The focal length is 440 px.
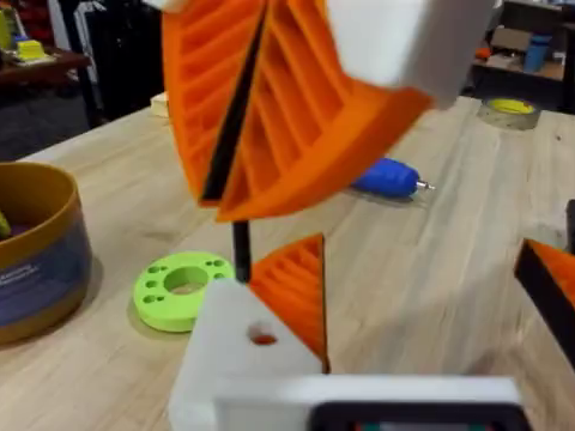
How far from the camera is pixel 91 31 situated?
7.439 ft

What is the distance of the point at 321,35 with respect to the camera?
0.11 meters

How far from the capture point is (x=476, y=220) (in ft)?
1.67

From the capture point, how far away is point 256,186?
130mm

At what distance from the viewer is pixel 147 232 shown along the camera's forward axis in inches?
18.99

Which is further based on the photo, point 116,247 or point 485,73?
point 485,73

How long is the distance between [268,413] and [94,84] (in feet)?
9.24

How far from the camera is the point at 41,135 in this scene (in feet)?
9.06

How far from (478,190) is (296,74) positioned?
20.39 inches

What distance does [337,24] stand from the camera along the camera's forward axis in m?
0.10

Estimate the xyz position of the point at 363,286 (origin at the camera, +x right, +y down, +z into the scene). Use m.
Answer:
(0.073, 0.068, 0.410)

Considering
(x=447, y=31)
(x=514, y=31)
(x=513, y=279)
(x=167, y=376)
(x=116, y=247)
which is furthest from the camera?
(x=514, y=31)

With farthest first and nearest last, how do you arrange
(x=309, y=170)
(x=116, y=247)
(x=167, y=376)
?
(x=116, y=247), (x=167, y=376), (x=309, y=170)

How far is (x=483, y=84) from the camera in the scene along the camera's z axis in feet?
7.62

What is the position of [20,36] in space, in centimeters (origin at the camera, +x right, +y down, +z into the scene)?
(-88.2, -59.5, 152.6)

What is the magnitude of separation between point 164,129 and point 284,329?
26.28 inches

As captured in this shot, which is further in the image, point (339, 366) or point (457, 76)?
point (339, 366)

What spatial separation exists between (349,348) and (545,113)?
2.423 ft

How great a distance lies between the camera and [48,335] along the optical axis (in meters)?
0.36

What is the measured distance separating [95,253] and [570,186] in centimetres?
60.8

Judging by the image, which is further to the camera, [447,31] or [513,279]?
[513,279]

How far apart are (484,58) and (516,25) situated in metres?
0.25

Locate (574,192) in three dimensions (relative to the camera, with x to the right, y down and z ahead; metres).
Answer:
(0.393, -0.032, 0.571)
